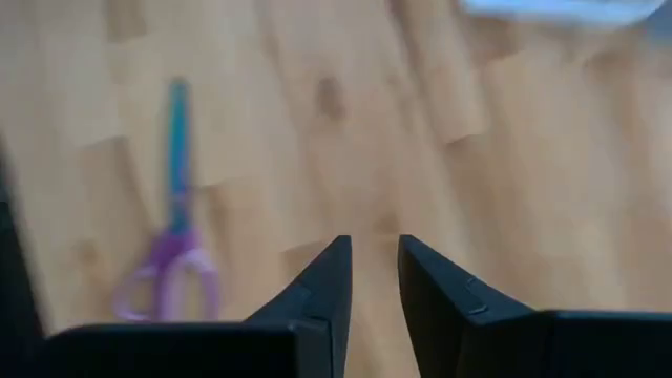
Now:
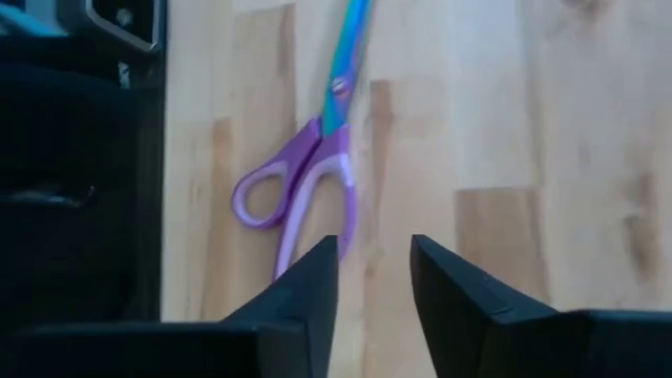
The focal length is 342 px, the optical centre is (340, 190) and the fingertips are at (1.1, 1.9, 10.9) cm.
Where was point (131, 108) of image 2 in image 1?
out of view
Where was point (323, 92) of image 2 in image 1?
[170, 205]
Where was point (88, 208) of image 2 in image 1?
out of view
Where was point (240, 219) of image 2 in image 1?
[125, 320]
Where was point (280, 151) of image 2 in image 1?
[145, 258]
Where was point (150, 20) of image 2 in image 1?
out of view
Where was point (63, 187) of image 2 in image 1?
out of view
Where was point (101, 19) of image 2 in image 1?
out of view
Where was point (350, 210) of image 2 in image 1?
[213, 288]
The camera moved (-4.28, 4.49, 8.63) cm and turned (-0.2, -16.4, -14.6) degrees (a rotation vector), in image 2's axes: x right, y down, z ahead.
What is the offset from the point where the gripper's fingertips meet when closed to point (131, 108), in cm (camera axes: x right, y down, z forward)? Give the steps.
Match in image 1: out of view, so can't triangulate
Depth: about 23.7 cm
Right of the camera = (x - centre x) * depth / focal length = (131 - 340) * 23.7 / 342 = -14.5 cm
Down from the camera = (y - centre y) * depth / focal length = (108 - 190) * 23.7 / 342 = -5.7 cm
Offset = (right, down, depth) - fingertips = (-14.5, -5.7, 23.7) - (1.1, 1.9, 10.9) = (-15.6, -7.6, 12.8) cm
Between the fingers? no
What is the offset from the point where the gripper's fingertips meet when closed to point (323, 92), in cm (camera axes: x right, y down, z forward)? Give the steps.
Match in image 1: (170, 205)
Lens distortion: small
With the camera's turn undone = (170, 205) rotated by (0.2, 16.4, 14.6) degrees = (280, 175)
Shift in y = 175 - 92 = 83 px
Pixels from centre = 175 - 190 = -15 px
Depth = (focal length * move down - pixels from centre * move ahead) / shift = (342 * 4.49 - (-15) * 8.63) / 83 = (1535.58 - (-129.45)) / 83 = 1665.03 / 83 = 20.1 cm
Right of the camera = (x - centre x) * depth / focal length = (323 - 340) * 20.1 / 342 = -1.0 cm
Down from the camera = (y - centre y) * depth / focal length = (92 - 190) * 20.1 / 342 = -5.8 cm
Offset = (right, down, depth) - fingertips = (-1.0, -5.8, 20.1) - (1.1, 1.9, 10.9) = (-2.1, -7.7, 9.2) cm
Between the fingers? no
